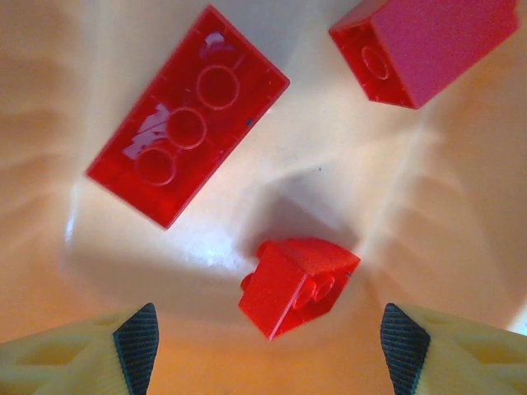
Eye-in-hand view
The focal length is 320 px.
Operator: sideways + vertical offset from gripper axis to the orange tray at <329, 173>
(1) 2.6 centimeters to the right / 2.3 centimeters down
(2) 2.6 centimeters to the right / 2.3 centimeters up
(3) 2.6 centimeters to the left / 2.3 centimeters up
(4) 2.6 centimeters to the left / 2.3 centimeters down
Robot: (2) 2.6 centimeters to the right / 2.3 centimeters up
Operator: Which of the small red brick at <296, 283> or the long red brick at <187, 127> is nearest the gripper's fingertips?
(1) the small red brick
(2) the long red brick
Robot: (1) the small red brick
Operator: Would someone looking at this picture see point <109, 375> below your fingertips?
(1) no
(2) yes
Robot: (2) yes
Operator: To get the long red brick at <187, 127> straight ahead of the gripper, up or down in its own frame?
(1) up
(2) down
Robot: (1) up
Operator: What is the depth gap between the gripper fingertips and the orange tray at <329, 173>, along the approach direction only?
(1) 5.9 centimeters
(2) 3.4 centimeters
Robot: (1) 5.9 centimeters
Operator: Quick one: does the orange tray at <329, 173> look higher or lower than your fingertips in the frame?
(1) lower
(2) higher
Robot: (2) higher
